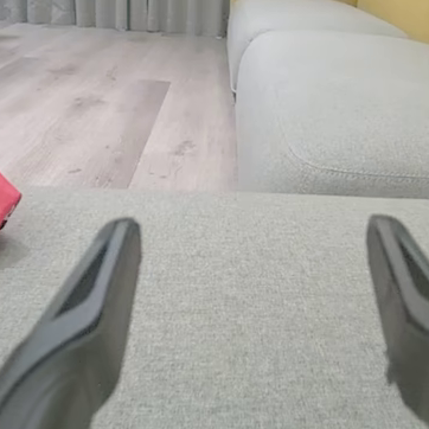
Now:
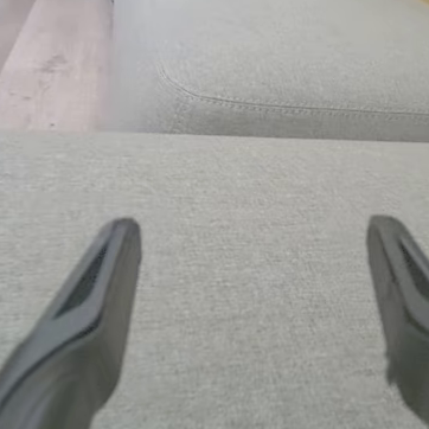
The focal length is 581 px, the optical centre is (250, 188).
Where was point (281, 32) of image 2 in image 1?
[385, 117]
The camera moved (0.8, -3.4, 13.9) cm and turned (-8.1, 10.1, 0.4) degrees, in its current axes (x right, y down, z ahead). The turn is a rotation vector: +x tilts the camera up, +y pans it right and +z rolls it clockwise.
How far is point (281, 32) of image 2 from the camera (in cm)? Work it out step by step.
Match in image 1: (385, 117)
Lens distortion: small
Corrected for the turn = (385, 117) rotated by (8.1, -10.1, -0.4) degrees = (282, 34)
Disparity in y = 34 - 32 = 2 px, too small to triangulate
Estimated depth ≈ 66.4 cm
